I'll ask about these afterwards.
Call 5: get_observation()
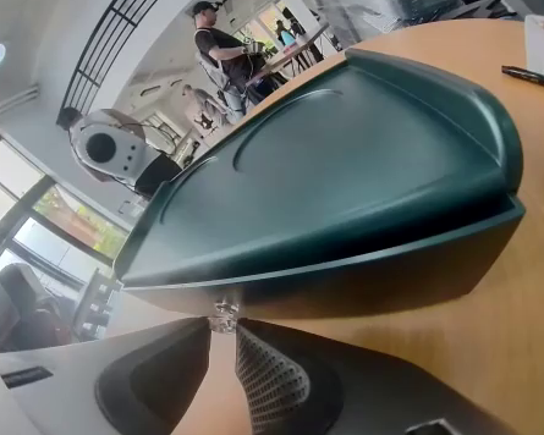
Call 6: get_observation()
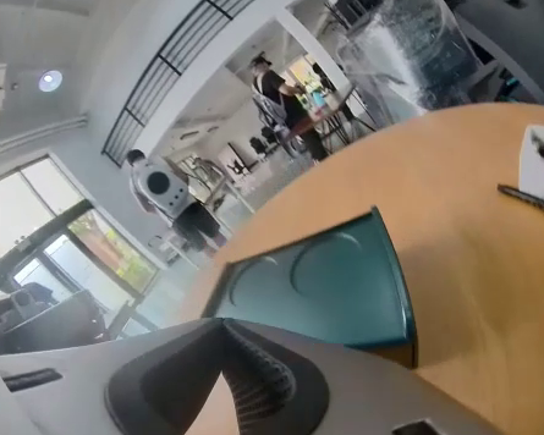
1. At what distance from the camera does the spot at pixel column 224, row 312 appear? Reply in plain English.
That's 0.27 m.
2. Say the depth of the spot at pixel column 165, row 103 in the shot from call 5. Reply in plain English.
Close to 6.76 m.
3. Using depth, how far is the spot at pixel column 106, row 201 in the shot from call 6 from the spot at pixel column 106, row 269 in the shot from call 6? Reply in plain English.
approx 2.09 m
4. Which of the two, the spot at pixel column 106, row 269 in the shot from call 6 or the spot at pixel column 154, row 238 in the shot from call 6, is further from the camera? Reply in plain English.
The spot at pixel column 154, row 238 in the shot from call 6 is the farther one.
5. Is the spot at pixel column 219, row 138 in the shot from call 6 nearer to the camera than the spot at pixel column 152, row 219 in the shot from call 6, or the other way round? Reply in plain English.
The spot at pixel column 152, row 219 in the shot from call 6 is closer.
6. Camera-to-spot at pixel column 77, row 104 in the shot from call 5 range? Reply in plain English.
Somewhere near 2.93 m.
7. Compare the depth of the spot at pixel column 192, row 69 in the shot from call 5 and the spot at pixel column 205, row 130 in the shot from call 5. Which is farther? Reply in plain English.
My answer is the spot at pixel column 205, row 130 in the shot from call 5.
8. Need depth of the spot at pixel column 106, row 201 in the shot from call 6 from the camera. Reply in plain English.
The camera is 4.10 m from the spot at pixel column 106, row 201 in the shot from call 6.
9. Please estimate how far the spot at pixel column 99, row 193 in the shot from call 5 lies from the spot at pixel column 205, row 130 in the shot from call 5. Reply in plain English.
~5.83 m
